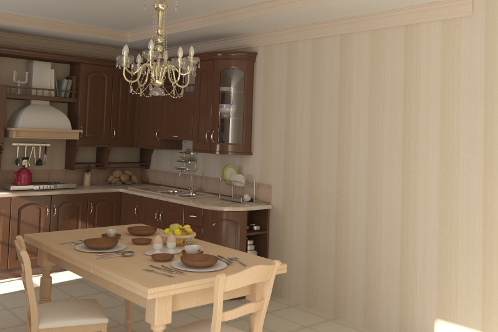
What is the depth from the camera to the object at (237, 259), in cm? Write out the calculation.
Edges: (228, 257), (248, 266)
True size parallel to the image plane ≈ 12.2 cm
Size in pixels = sqrt((248 - 228)^2 + (266 - 257)^2) = 22 px
Focal length ≈ 550 px
Depth = focal length * true size / size in pixels = 550 * 12.2 / 22 = 305.0 cm
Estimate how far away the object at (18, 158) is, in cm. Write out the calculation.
Edges: (17, 143), (17, 165)
True size parallel to the image plane ≈ 24.4 cm
Size in pixels = 165 - 143 = 22 px
Depth = focal length * true size / size in pixels = 550 * 24.4 / 22 = 610.0 cm
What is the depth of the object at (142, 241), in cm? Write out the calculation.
Edges: (132, 241), (151, 241)
True size parallel to the image plane ≈ 12.5 cm
Size in pixels = 151 - 132 = 19 px
Depth = focal length * true size / size in pixels = 550 * 12.5 / 19 = 361.8 cm
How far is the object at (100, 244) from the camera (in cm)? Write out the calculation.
Edges: (84, 244), (117, 242)
True size parallel to the image plane ≈ 20.3 cm
Size in pixels = sqrt((117 - 84)^2 + (244 - 242)^2) = 33 px
Depth = focal length * true size / size in pixels = 550 * 20.3 / 33 = 338.3 cm
